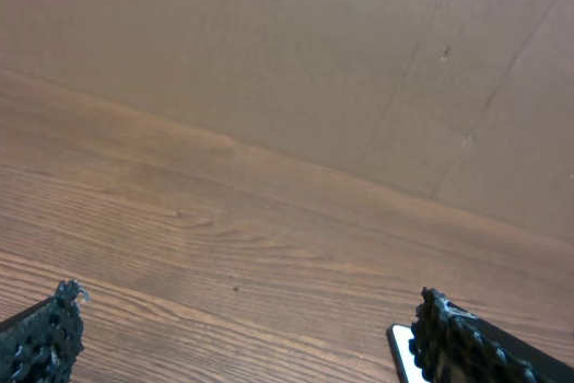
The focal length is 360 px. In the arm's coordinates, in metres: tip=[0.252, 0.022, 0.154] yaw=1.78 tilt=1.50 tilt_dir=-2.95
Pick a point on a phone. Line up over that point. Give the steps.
Phone: pixel (400, 335)
Where the gripper would land: below the image
Gap right in the image: about 0.191 m
Gap up in the image: about 0.149 m
Image right, in the arm's axes = (cos(yaw), sin(yaw)) = (cos(1.78), sin(1.78)) = (-0.208, 0.978)
Image up, in the arm's axes = (-sin(yaw), cos(yaw)) = (-0.978, -0.208)
Move = gap right * image right + gap up * image up = 0.191 * (-0.208, 0.978) + 0.149 * (-0.978, -0.208) = (-0.185, 0.156) m
Target = tip + move = (0.252, 0.022) + (-0.185, 0.156) = (0.067, 0.178) m
Length of the move = sqrt((-0.185)^2 + 0.156^2) = 0.242 m
Lined up already (within 0.02 m)? 0.242 >= 0.02, so no
